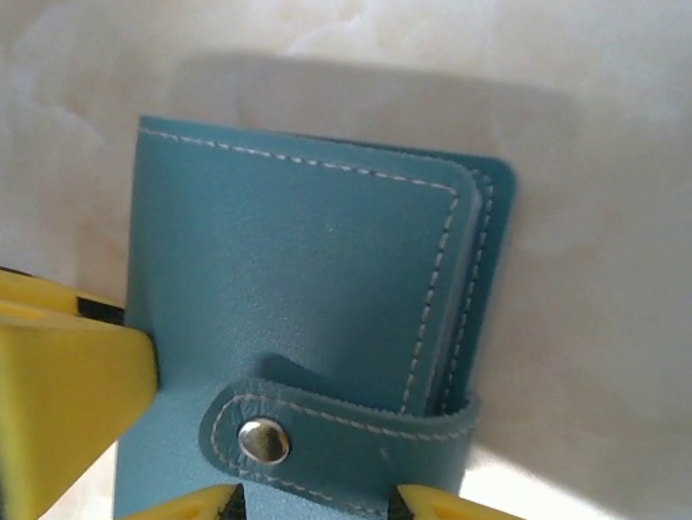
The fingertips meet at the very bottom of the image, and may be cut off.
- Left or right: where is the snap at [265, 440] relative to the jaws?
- Left.
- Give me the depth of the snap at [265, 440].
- Estimated at 10.2 cm.
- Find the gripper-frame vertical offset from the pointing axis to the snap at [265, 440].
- That's 0.5 cm up, gripper frame.
